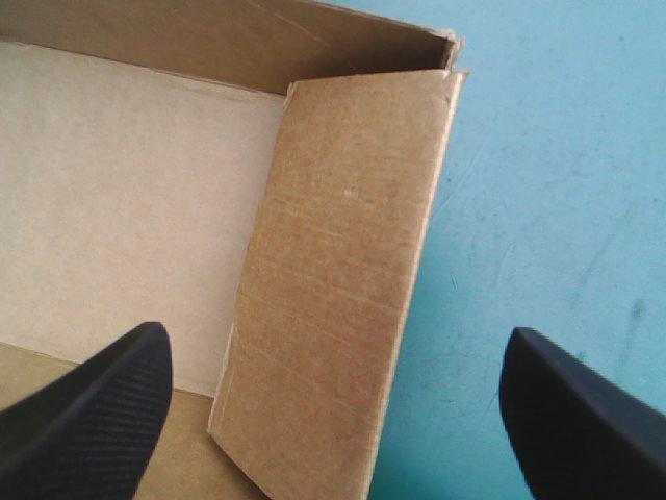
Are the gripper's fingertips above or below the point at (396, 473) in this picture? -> In the picture, the gripper's fingertips are above the point at (396, 473).
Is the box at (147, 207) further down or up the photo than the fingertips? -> In the photo, the box at (147, 207) appears further up.
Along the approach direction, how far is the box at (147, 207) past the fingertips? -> Ignoring sideways offset, the box at (147, 207) is ahead of the fingertips along the approach axis by 7.0 inches.
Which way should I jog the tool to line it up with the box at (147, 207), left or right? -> The box at (147, 207) is positioned to the gripper's left.
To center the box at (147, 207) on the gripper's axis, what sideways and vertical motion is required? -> To center the box at (147, 207) on the tool axis, the gripper moves 4.3 inches left and 0.9 inches down.
